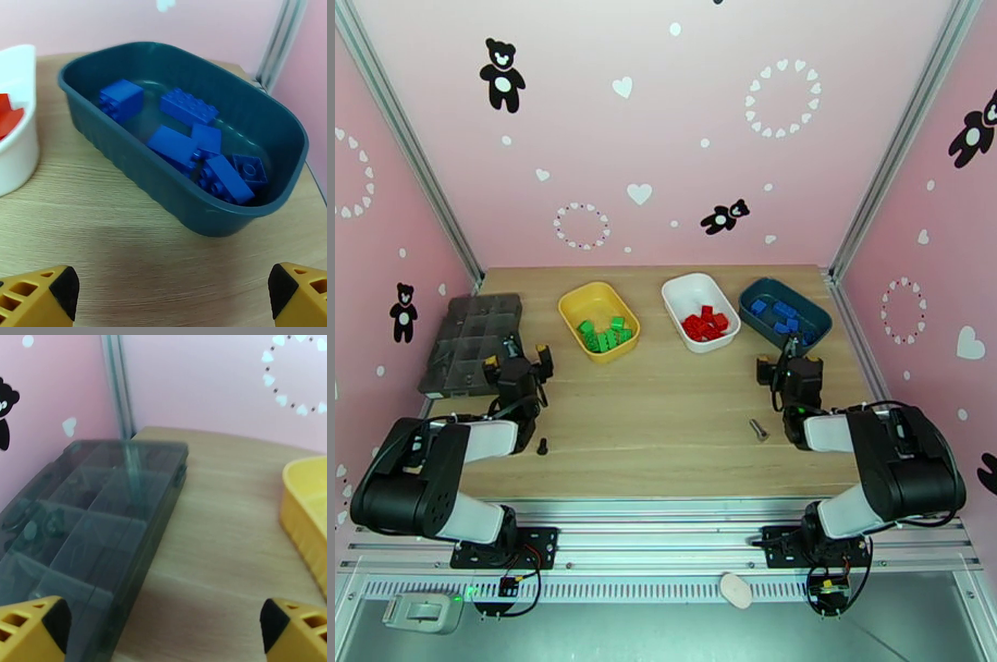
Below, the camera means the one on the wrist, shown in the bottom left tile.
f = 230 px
### How far should the end effector advance along its axis to be level with the organizer tray at (80, 528)?
0.113m

